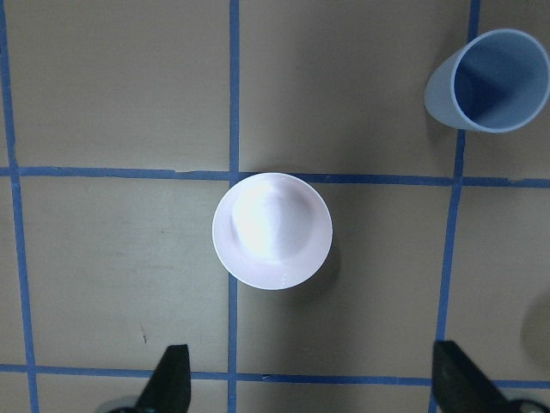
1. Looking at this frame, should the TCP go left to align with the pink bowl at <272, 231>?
Yes.
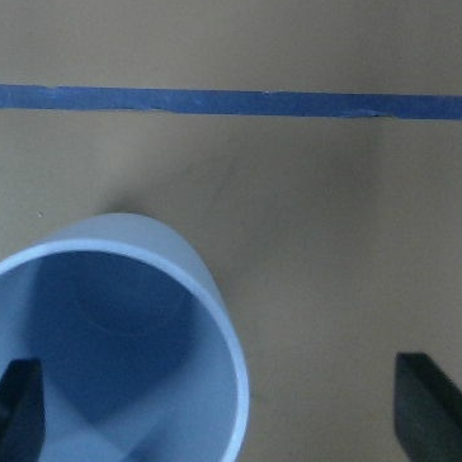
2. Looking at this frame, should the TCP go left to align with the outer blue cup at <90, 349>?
Yes.
